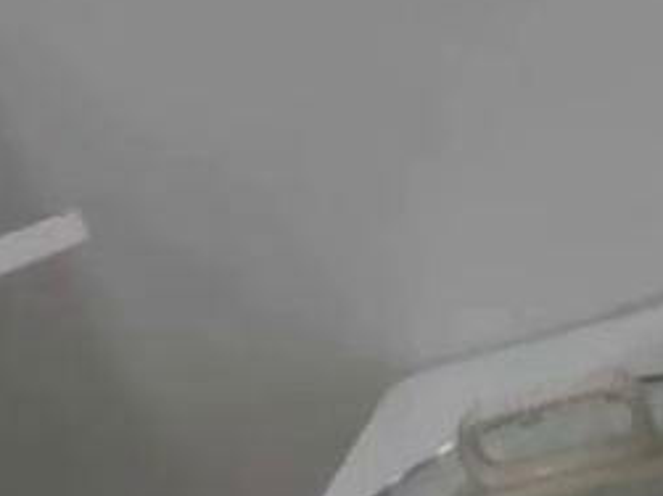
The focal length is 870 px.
- I need to know which of the lid handle at (563, 441) and point (64, 360) is farther from the camera. Return JSON.
- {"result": "point (64, 360)"}
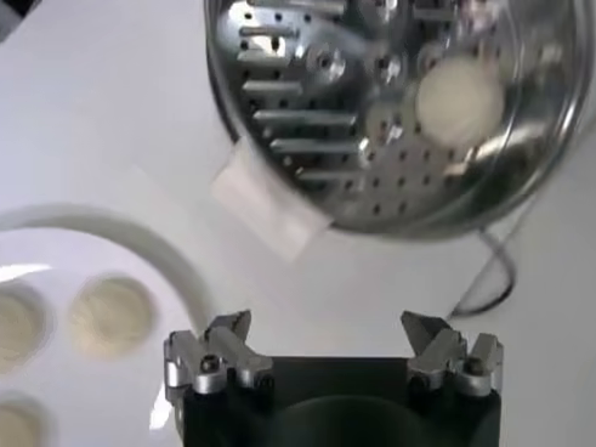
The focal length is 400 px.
- I need to know which of point (276, 267) and the steamer tray at (318, 122) is farther from the camera. Return JSON.
- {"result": "point (276, 267)"}
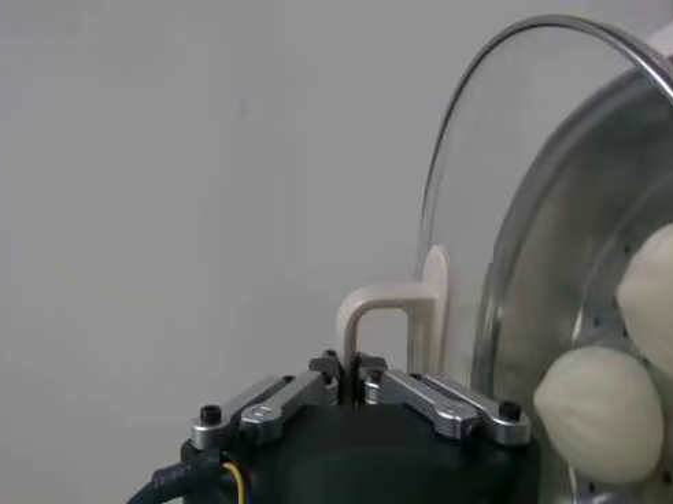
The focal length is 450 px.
- I need to know which of point (639, 26) and point (614, 481) is farther from the camera. Return JSON.
- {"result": "point (639, 26)"}
